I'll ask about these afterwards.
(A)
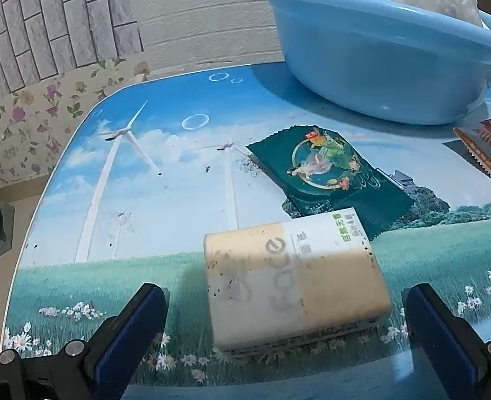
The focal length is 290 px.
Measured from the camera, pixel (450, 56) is 11.5 centimeters away.
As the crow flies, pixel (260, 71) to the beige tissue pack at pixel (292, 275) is 22.6 centimeters.
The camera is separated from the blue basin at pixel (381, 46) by 13.1 centimeters.
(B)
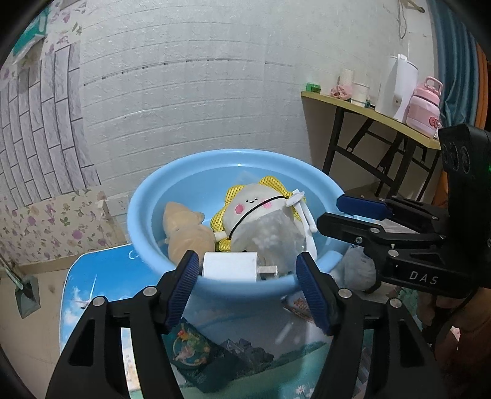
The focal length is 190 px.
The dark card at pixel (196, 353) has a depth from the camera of 13.5 centimeters.
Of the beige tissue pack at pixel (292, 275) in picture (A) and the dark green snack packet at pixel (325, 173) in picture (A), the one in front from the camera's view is the beige tissue pack.
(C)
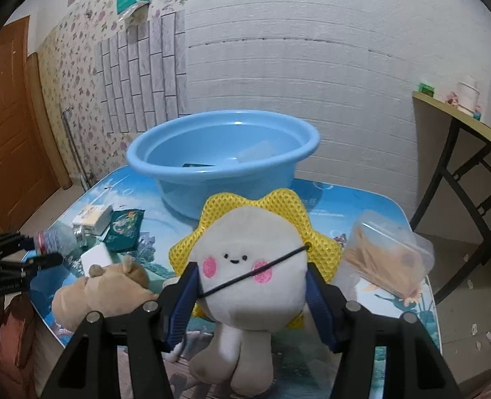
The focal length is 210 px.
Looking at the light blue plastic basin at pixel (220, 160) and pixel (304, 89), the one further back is pixel (304, 89).
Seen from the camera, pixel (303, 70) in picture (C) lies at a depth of 60.8 centimeters.
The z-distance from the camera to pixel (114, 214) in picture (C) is 26.1 centimeters.
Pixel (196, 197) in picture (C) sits 21.2 centimeters from the camera.
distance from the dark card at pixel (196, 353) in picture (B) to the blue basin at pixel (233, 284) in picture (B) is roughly 10.1 centimeters
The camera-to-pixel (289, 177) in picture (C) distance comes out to 24.8 centimeters.
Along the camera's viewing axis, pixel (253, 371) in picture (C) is 8.1 centimeters out.
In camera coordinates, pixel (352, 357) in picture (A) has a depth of 9.2 centimeters.
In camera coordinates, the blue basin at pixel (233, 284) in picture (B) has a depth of 11.4 centimeters.
